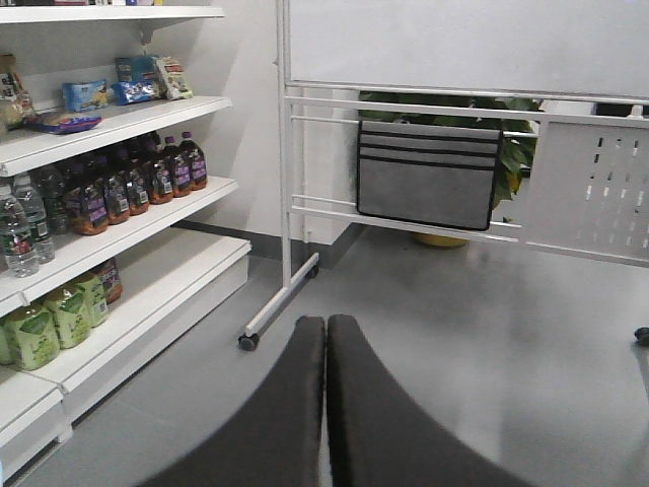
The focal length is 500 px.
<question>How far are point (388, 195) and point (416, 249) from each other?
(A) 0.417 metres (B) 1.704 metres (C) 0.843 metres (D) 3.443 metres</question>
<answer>C</answer>
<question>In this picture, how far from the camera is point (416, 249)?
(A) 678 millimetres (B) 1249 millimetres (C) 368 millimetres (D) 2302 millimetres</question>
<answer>D</answer>
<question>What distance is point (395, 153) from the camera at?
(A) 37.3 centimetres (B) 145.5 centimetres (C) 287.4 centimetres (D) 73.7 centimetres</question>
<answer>B</answer>
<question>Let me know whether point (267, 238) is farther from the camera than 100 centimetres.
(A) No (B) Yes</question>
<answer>B</answer>
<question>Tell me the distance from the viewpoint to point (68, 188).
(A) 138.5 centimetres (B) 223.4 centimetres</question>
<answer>A</answer>
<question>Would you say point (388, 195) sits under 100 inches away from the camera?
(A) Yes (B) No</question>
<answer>A</answer>
